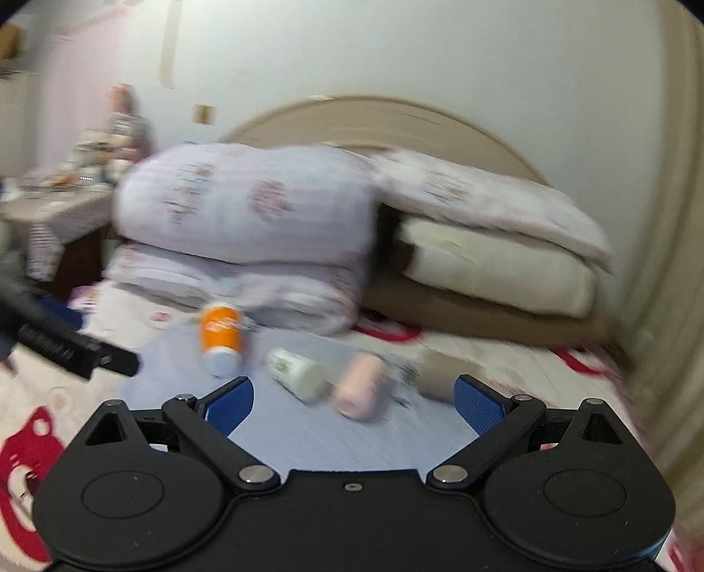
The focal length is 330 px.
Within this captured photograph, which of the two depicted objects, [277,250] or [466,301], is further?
[466,301]

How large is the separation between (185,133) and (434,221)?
1177mm

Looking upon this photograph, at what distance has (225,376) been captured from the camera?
1.706 ft

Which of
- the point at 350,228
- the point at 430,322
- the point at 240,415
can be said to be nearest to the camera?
the point at 240,415

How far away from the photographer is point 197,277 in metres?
0.676

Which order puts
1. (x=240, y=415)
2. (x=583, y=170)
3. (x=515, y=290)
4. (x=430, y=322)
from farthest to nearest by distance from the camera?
(x=583, y=170) → (x=430, y=322) → (x=515, y=290) → (x=240, y=415)

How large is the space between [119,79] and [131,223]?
130.7 centimetres

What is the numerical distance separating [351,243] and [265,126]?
72.1 centimetres

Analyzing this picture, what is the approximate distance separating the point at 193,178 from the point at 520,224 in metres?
0.712

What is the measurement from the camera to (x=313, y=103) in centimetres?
95.0

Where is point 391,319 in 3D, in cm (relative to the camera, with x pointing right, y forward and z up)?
(8.9, 77.7, -3.2)

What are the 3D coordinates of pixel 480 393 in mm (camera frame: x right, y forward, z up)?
(44, 104, -30)

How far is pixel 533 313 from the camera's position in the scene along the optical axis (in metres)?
0.702

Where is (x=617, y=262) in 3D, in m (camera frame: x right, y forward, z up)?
(1.061, 0.989, 0.175)

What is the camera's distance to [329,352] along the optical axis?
624 mm

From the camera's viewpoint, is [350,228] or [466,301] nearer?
[350,228]

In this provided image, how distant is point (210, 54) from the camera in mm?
963

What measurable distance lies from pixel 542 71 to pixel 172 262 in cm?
126.3

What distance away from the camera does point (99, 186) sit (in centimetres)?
104.5

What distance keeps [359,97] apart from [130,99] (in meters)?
1.090

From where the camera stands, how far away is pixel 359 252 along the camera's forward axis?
66.4cm

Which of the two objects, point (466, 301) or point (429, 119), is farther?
point (429, 119)

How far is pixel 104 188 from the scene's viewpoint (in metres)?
1.035
